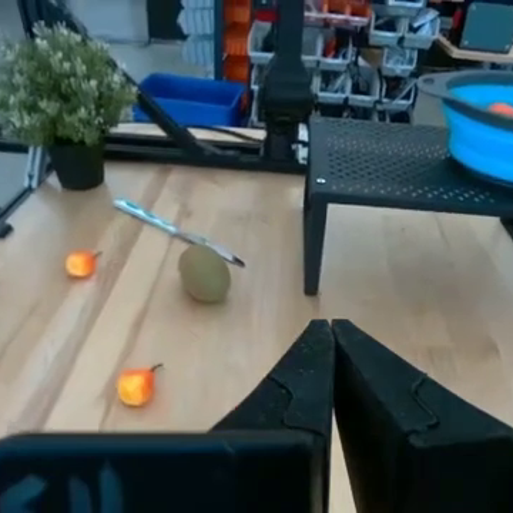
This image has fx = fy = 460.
The physical width of the fruit @ 203,265 comes out to 5 centimeters.
The fruit @ 203,265 and the slim blue-handled knife @ 127,207 differ in depth, and the closer of them is the fruit.
